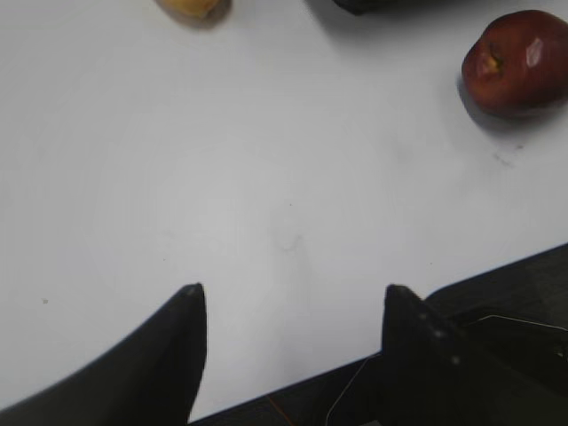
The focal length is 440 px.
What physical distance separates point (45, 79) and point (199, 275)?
207mm

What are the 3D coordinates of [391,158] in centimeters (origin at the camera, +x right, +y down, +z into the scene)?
(8.1, -3.0, 32.8)

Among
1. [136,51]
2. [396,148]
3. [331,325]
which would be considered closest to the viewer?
[331,325]

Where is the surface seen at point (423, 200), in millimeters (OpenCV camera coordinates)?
(102, 1, 319)

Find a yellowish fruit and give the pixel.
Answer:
(191, 8)

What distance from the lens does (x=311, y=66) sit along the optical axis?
35.3cm

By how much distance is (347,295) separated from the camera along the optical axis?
0.30 meters

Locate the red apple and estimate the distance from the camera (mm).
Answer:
(518, 60), 279 mm

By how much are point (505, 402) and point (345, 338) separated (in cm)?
23.5

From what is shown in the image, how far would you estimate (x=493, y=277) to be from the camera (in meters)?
0.31

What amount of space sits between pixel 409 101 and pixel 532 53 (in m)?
0.09

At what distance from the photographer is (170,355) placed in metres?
0.09

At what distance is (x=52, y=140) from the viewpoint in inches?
13.40

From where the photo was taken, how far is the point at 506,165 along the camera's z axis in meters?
0.32

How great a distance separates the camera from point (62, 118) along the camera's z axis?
34.6 centimetres

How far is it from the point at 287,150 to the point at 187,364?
0.810 ft

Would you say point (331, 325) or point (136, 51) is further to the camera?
point (136, 51)

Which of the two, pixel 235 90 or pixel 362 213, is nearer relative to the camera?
pixel 362 213

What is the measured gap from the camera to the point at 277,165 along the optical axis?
329 mm
